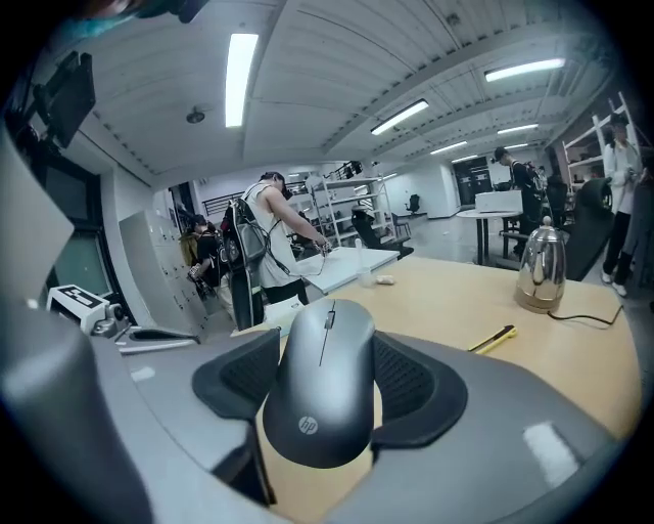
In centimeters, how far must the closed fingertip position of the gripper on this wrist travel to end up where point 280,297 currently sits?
99.0

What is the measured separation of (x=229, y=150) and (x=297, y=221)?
108.73 inches

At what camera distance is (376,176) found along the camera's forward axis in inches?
168.86

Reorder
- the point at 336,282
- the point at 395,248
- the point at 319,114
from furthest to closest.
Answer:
the point at 319,114
the point at 395,248
the point at 336,282

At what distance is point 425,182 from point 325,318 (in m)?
6.669

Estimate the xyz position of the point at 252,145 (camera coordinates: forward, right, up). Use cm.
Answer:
(246.4, -146.1, 214.5)

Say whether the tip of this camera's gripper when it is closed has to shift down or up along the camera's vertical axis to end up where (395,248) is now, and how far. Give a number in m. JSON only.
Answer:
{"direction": "up", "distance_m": 0.149}

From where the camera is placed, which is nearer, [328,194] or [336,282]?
[336,282]

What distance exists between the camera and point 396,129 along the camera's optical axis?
2.365 m

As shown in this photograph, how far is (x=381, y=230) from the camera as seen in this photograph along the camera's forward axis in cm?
438.5

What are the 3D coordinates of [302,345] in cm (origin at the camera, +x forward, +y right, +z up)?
(8.4, -1.5, -5.3)

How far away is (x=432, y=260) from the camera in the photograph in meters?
0.713

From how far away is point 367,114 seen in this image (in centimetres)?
198.4

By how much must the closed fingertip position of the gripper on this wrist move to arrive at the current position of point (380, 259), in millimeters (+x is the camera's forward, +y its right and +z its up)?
(824, 335, 32)

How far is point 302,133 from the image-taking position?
2564 mm

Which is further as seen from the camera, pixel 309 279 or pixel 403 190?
pixel 403 190

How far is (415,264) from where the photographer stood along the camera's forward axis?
0.731m

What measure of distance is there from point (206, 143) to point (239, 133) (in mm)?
582

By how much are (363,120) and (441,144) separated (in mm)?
3679

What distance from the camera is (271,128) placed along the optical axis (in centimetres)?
213.1

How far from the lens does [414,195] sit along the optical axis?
507.8 cm

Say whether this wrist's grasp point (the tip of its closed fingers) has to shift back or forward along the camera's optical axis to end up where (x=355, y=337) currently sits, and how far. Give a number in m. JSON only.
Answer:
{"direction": "back", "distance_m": 0.020}

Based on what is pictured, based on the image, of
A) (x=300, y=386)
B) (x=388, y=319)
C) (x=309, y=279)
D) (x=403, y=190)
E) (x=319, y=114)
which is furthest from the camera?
(x=403, y=190)

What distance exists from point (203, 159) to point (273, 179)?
8.139ft

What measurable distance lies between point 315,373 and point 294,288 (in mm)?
1010

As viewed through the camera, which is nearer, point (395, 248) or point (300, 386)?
point (300, 386)

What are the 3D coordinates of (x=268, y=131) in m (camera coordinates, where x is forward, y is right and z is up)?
(2.188, -1.050, 2.190)
